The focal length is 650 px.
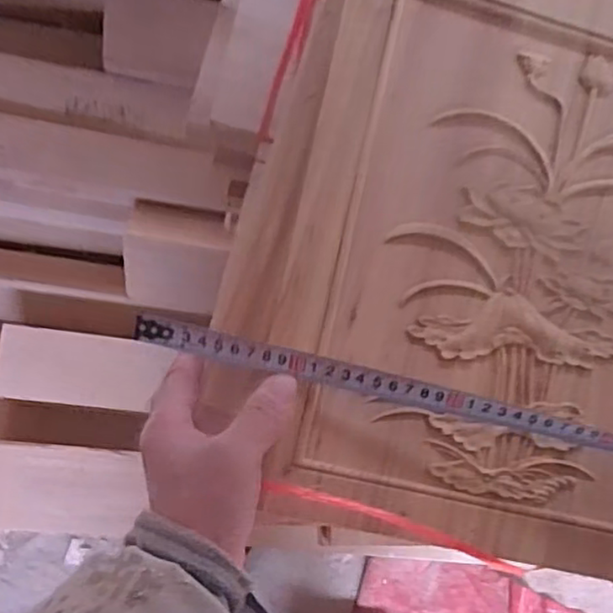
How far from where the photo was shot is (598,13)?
1.532 feet

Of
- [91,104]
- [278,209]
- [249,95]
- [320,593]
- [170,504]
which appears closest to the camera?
[170,504]

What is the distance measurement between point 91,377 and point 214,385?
0.66 metres

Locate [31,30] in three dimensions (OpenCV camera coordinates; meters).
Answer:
(-0.426, -0.414, 1.160)

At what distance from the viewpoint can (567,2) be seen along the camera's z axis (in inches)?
18.21

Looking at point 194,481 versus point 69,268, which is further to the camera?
point 69,268

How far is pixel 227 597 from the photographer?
0.33 m

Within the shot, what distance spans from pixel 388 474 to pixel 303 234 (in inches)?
6.28

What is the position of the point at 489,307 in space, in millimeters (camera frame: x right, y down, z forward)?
(121, 3, 425)

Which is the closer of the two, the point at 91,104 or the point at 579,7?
the point at 579,7

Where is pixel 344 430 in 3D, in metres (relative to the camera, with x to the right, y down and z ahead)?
(0.024, 0.079, 0.400)

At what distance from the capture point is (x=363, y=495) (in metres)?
0.39

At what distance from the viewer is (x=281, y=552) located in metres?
1.25

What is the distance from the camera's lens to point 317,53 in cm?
46.3

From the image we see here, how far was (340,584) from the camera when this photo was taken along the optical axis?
1261 mm

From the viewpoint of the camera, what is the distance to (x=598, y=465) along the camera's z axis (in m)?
0.41

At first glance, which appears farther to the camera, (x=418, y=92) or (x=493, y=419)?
(x=418, y=92)

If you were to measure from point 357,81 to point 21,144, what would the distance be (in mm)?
792

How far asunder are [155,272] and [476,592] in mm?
911

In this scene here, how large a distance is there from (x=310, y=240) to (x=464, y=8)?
0.605 ft

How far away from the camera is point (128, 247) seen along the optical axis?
1015mm

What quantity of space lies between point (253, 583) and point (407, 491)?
967 mm

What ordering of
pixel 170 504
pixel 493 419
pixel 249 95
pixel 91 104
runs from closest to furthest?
pixel 170 504 < pixel 493 419 < pixel 249 95 < pixel 91 104
